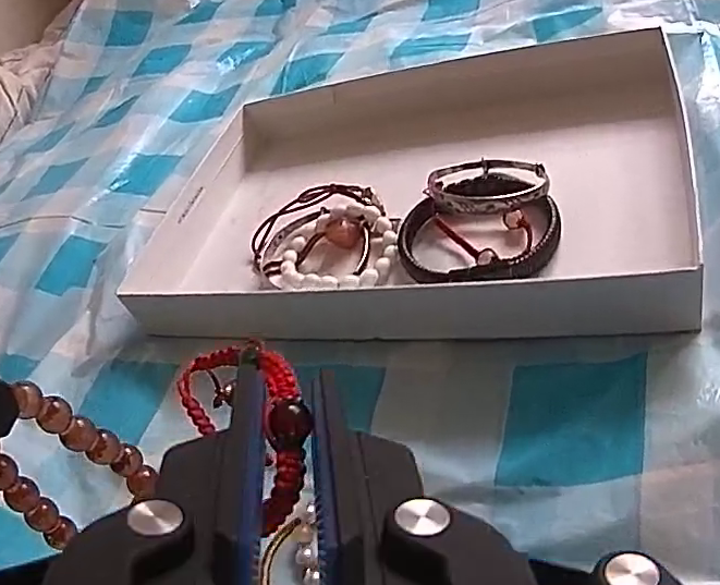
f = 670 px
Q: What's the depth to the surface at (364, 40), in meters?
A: Roughly 0.56 m.
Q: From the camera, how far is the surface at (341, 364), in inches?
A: Roughly 12 in.
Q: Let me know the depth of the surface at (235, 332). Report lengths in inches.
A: Roughly 13 in.
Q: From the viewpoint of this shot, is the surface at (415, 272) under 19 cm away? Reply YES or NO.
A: NO.
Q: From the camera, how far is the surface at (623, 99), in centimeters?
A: Roughly 35 cm.
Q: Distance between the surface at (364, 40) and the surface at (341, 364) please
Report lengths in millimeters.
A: Roughly 359 mm.
